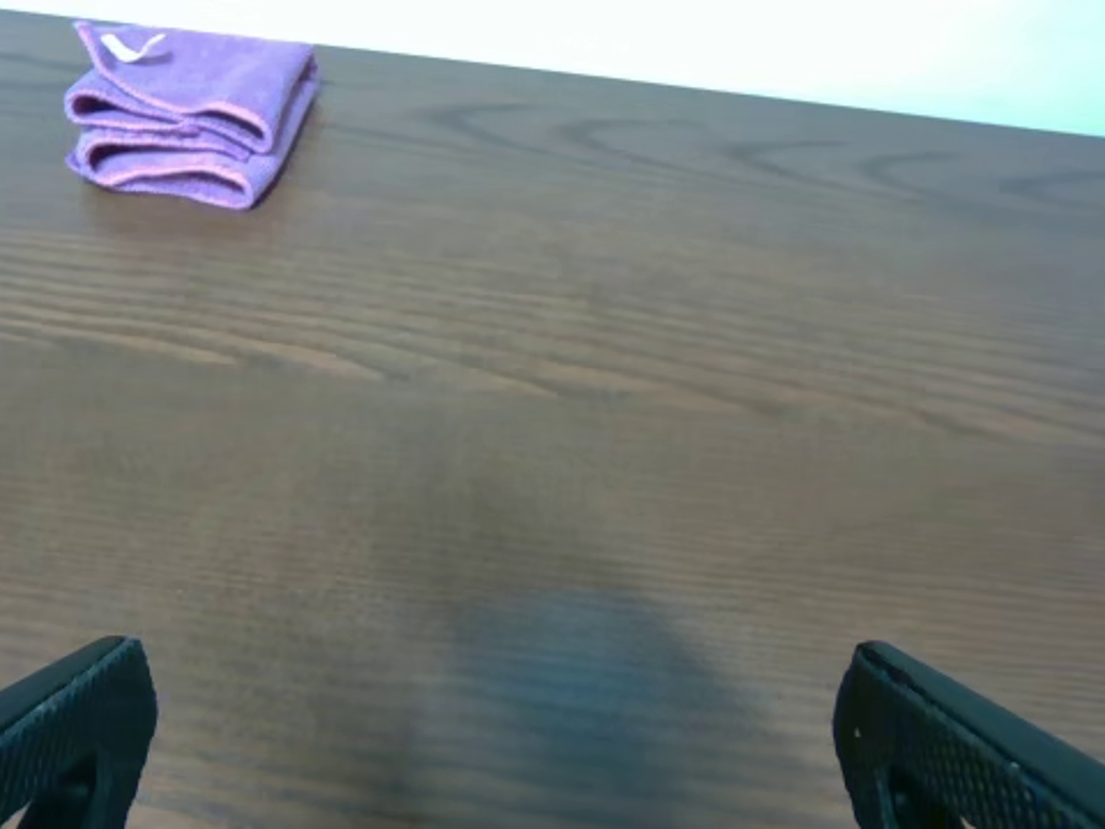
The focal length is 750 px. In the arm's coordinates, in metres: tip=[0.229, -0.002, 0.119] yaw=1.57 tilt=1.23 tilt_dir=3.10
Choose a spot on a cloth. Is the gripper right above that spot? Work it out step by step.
Cloth: at (189, 102)
Where the gripper would land: below the picture
Offset right in the picture ≈ -0.147 m
Offset up in the picture ≈ 0.344 m
Picture right, in the arm's axes = (cos(yaw), sin(yaw)) = (cos(1.57), sin(1.57)) = (0.001, 1.000)
Picture up, in the arm's axes = (-sin(yaw), cos(yaw)) = (-1.000, 0.001)
Move = offset right × picture right + offset up × picture up = -0.147 × (0.001, 1.000) + 0.344 × (-1.000, 0.001) = (-0.344, -0.147) m
Goal = tip + move = (0.229, -0.002) + (-0.344, -0.147) = (-0.115, -0.149) m
Length of the move = √((-0.344)² + (-0.147)²) = 0.374 m
Lined up (within 0.02 m)? 0.374 ≥ 0.02, so no
